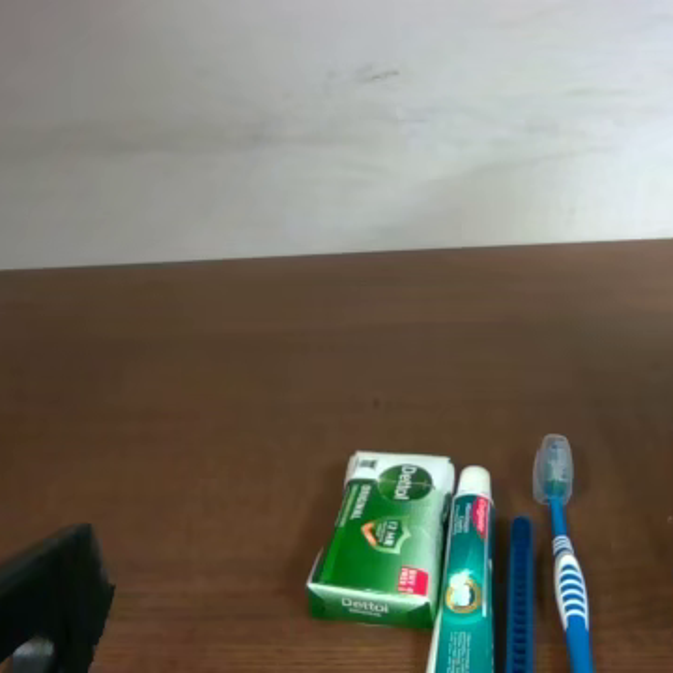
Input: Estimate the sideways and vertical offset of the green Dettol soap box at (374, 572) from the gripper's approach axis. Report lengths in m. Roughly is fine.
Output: 0.01 m to the left, 0.14 m down
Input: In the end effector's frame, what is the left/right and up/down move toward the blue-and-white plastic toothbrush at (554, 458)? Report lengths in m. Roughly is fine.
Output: 0.08 m to the right, 0.13 m down
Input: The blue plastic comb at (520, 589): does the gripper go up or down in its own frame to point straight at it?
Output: down
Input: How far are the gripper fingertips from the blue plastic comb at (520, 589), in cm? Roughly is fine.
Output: 20 cm
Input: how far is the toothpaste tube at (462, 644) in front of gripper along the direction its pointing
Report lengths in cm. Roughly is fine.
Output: 10 cm
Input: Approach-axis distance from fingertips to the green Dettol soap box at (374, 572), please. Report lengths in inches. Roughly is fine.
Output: 5 in
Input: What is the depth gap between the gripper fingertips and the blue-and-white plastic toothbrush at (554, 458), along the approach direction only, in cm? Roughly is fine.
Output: 19 cm
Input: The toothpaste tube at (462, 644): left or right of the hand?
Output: right
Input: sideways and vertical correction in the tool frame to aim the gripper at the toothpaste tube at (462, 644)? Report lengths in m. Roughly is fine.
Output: 0.02 m to the right, 0.15 m down
